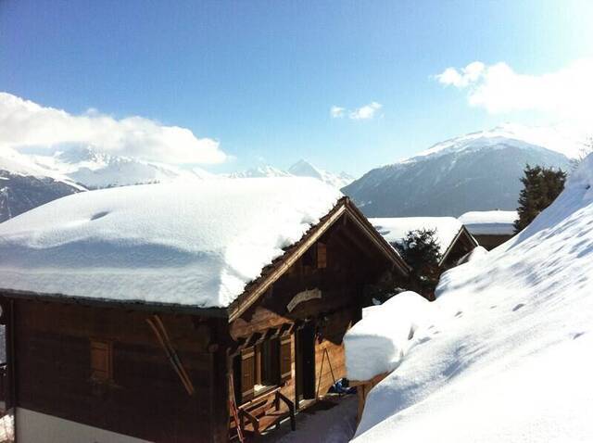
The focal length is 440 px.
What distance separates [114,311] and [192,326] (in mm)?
1835

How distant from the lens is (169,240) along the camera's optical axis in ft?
25.6

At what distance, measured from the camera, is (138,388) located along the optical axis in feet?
26.0

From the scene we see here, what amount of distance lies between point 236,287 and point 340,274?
5.62 m

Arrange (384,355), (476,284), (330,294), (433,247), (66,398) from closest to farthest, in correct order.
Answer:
(384,355)
(476,284)
(66,398)
(330,294)
(433,247)

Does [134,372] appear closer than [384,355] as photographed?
No

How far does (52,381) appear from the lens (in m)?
9.12

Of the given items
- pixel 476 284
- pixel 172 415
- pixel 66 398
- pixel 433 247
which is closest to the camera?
pixel 476 284

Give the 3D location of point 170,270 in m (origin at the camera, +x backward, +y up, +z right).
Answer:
(-7.03, -0.78, -2.02)

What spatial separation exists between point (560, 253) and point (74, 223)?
9589 millimetres

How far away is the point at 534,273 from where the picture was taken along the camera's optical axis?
4.94 metres

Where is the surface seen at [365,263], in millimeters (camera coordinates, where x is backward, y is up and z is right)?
(-12766, -1221, 1999)

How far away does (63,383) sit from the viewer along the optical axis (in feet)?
29.4

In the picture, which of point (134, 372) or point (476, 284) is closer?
point (476, 284)

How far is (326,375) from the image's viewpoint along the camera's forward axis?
1116 cm

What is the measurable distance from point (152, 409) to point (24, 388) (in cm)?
383

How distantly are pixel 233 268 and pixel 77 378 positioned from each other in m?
4.61

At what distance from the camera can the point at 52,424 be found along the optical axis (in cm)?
909

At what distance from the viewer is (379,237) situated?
11086 millimetres

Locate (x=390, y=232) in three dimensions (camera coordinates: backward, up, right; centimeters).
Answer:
(-2256, -55, 481)

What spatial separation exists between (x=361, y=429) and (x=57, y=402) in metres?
7.73

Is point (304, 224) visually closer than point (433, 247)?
Yes

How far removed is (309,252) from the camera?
408 inches
